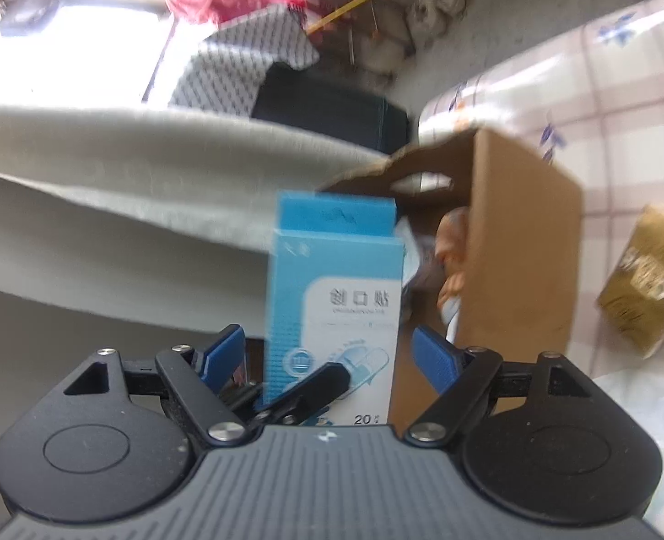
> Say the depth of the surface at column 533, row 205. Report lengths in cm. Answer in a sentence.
The range from the camera to the surface at column 533, row 205 is 17.8 centimetres.
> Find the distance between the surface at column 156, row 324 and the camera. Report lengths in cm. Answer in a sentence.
From the viewpoint of this photo, the surface at column 156, row 324 is 73.6 centimetres away.
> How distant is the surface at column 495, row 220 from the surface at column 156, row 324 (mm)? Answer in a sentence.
The actual distance between the surface at column 156, row 324 and the surface at column 495, row 220 is close to 779 millimetres.
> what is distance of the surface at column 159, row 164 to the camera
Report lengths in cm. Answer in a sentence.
The estimated depth of the surface at column 159, row 164 from the camera is 65.9 centimetres.
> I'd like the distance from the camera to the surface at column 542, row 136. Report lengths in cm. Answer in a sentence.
The surface at column 542, row 136 is at a depth of 24.0 centimetres.
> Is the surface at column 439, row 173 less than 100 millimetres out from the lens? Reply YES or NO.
NO
